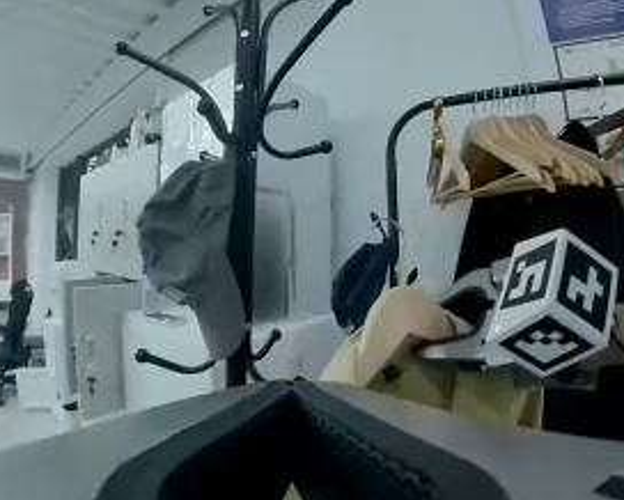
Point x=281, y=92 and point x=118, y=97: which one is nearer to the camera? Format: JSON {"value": "point x=281, y=92"}
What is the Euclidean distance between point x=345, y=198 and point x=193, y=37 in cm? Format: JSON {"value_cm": 149.5}
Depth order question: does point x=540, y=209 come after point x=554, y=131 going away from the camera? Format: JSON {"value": false}
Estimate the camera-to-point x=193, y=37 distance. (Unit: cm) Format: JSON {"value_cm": 176.2}
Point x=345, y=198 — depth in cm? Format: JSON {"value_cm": 113.6}
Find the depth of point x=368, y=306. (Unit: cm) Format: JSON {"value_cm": 71.4}
